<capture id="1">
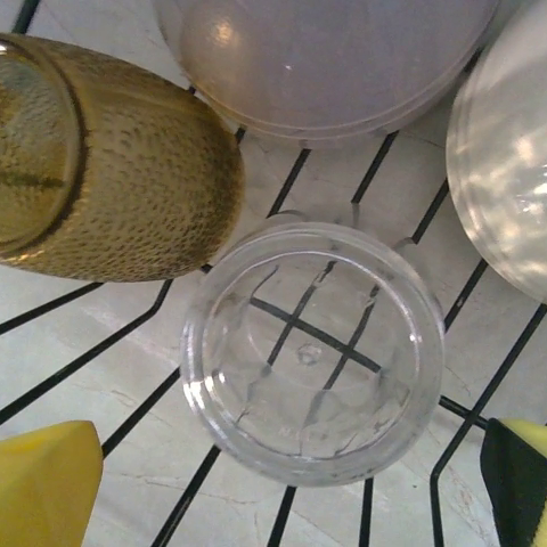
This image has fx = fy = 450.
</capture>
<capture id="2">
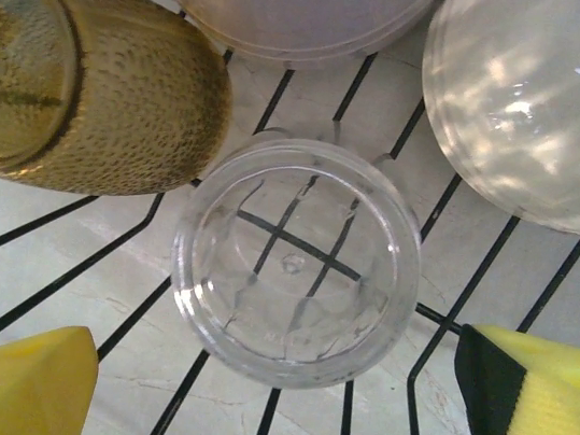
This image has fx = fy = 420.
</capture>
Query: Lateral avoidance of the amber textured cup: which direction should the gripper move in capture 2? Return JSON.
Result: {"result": "right"}
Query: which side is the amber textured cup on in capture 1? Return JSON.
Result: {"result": "left"}
